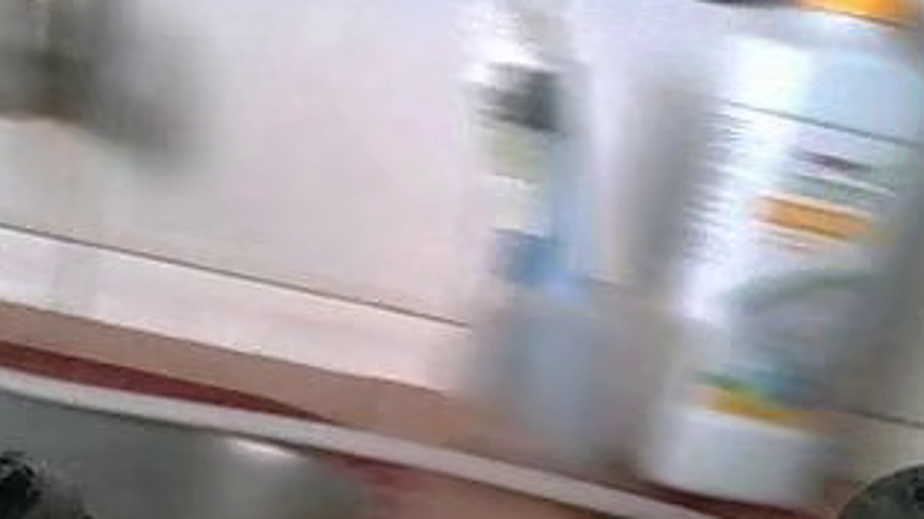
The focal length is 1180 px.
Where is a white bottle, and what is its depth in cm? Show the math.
Position in the image: (828, 121)
Endpoints: (694, 204), (898, 249)
Span in pixels = √((898 − 694)² + (249 − 204)²) = 209 px
Actual span ≈ 8.4 cm
Distance = focal length × actual span ÷ span in pixels = 1180 × 8.4 ÷ 209 = 47.4 cm
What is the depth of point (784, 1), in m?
0.513
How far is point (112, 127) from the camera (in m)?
0.558
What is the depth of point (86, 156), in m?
0.563
